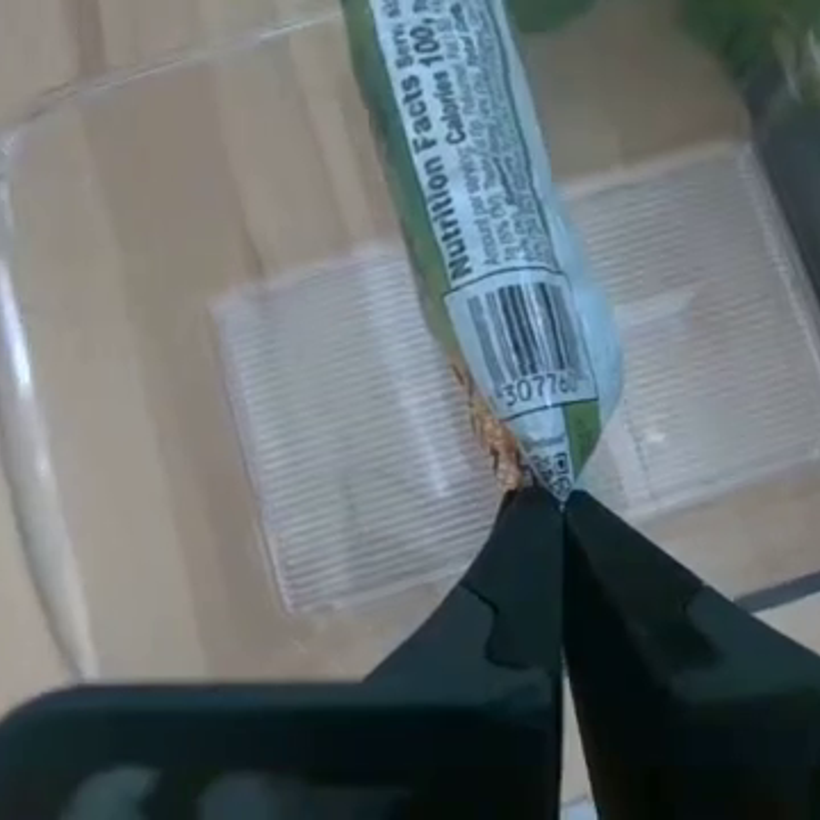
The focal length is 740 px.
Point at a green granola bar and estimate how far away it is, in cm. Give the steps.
Pixel: (490, 251)
Opposite edges: (414, 263), (558, 214)
Size in pixels = √((558 - 414)² + (263 - 214)²) = 152 px
Actual size ≈ 2.3 cm
Distance from the camera = focal length × actual size / size in pixels = 740 × 2.3 / 152 = 11.2 cm
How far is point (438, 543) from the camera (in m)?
0.252
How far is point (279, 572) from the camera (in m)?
0.250
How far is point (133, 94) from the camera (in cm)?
27.7
